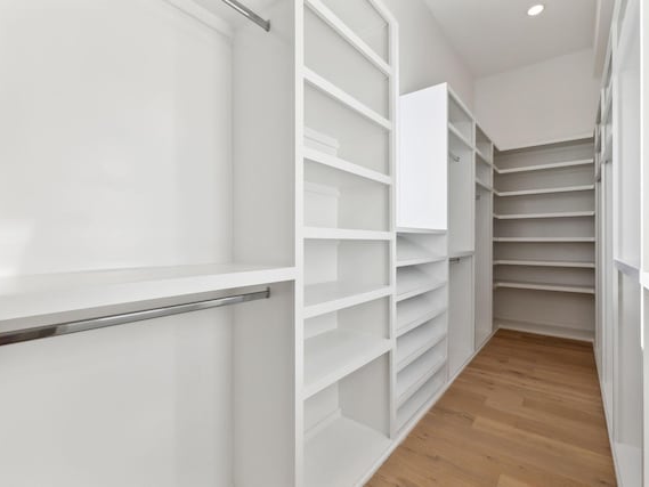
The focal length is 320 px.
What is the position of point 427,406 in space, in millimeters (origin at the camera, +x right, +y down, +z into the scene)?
(589, 933, 1837)

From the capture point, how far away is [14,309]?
569mm

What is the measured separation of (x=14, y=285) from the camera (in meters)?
0.66

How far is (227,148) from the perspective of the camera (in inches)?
49.0

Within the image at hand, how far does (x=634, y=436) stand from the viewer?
1.31 metres

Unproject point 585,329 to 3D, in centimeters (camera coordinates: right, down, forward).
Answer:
(260, 85, 313)

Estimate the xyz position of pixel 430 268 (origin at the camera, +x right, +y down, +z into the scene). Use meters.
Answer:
(0.71, 0.17, 2.14)

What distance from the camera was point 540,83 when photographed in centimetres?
351

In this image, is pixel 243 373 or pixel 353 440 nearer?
pixel 243 373

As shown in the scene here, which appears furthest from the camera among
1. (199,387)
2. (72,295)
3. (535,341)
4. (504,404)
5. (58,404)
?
(535,341)

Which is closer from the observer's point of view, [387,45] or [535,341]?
[387,45]

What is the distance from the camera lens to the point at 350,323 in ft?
5.44

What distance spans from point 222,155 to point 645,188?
1.25 m

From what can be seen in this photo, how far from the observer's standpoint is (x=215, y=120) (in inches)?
47.6

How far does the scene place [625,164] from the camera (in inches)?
47.7

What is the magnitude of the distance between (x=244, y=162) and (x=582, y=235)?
11.2 feet

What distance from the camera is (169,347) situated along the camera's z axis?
42.6 inches

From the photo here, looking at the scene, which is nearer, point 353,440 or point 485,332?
point 353,440

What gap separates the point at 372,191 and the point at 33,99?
47.1 inches

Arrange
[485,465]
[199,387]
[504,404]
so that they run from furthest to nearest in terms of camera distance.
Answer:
[504,404] → [485,465] → [199,387]

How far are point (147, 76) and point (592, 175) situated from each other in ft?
12.5

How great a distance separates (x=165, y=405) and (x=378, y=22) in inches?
71.0

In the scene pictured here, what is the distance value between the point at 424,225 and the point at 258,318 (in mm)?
1395
